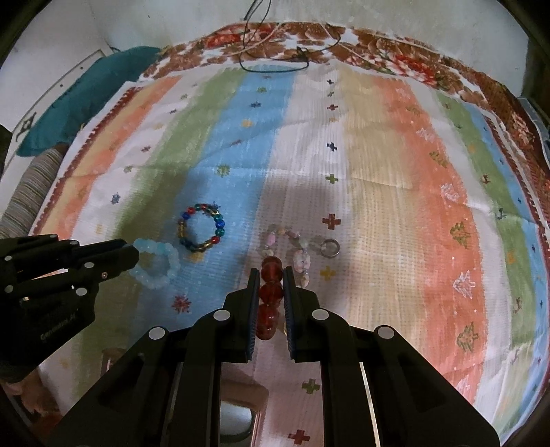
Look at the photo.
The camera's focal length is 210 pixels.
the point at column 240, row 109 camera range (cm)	34.6
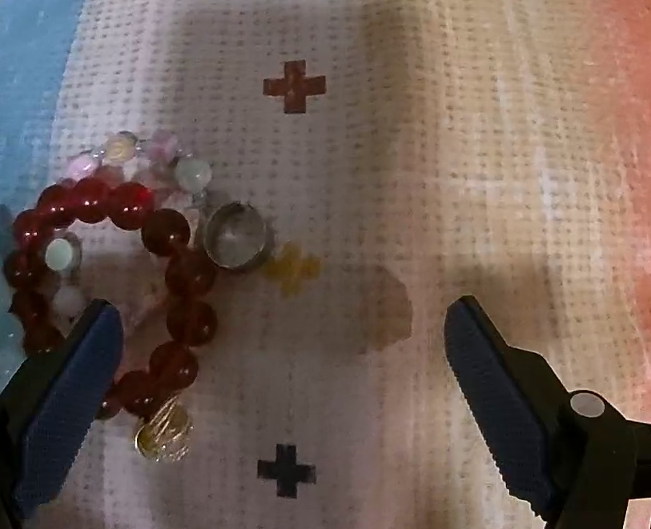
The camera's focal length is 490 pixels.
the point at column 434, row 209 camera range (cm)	14.2
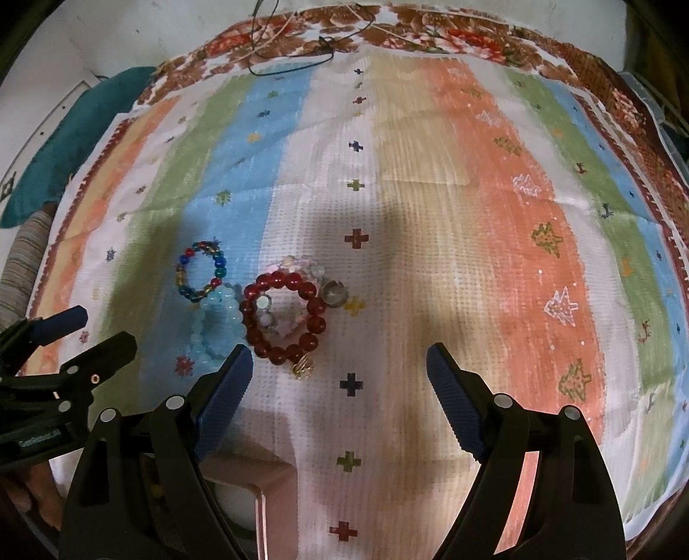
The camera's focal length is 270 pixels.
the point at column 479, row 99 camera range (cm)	30.1
